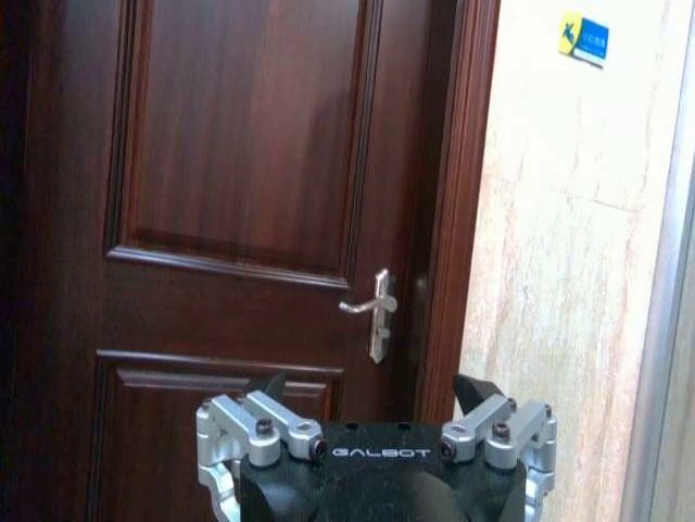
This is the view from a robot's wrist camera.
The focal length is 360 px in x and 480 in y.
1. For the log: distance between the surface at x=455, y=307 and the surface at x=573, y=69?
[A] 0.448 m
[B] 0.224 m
A
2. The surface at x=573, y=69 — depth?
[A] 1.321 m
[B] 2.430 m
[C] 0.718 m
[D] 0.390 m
C
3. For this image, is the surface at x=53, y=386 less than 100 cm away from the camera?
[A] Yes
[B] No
A
